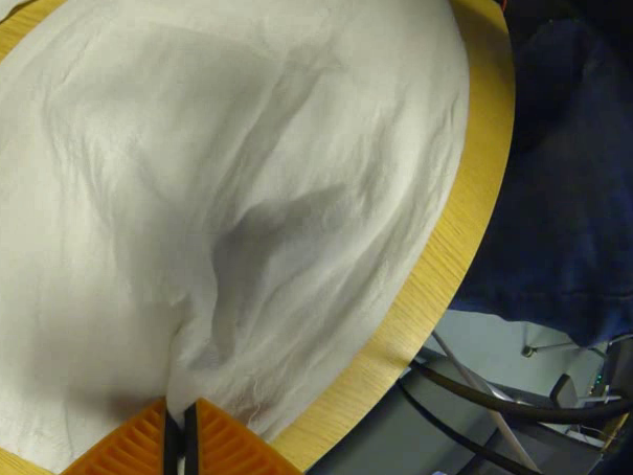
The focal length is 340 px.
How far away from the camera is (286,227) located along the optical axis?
128 millimetres

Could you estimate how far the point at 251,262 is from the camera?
0.401 ft

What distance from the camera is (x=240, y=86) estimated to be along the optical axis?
0.131 m

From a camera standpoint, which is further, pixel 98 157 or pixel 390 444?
pixel 390 444

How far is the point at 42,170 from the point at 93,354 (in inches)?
3.63

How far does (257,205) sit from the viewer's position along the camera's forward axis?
0.127 meters

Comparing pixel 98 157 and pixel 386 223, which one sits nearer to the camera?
pixel 98 157

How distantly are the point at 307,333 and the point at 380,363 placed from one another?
44 millimetres

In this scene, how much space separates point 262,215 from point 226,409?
90 millimetres

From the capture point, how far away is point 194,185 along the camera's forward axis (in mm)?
120

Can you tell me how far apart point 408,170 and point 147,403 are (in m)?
0.163

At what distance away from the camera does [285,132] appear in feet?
0.433

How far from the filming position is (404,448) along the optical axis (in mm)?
497

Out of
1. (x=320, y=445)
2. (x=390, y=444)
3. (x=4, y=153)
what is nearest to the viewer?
(x=4, y=153)

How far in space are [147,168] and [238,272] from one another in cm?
5.7

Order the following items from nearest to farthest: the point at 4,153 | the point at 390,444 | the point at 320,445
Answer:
the point at 4,153
the point at 320,445
the point at 390,444

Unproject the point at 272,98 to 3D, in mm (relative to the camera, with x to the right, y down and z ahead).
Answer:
(-14, -68, 134)

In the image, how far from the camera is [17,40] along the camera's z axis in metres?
0.102

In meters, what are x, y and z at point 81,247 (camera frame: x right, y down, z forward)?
(-0.088, 0.003, 0.103)

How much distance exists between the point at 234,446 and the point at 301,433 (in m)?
0.058

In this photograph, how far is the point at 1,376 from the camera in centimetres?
8.5

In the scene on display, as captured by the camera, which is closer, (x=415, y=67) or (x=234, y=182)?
(x=234, y=182)

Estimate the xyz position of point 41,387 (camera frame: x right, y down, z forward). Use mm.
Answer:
(-110, 74, 92)
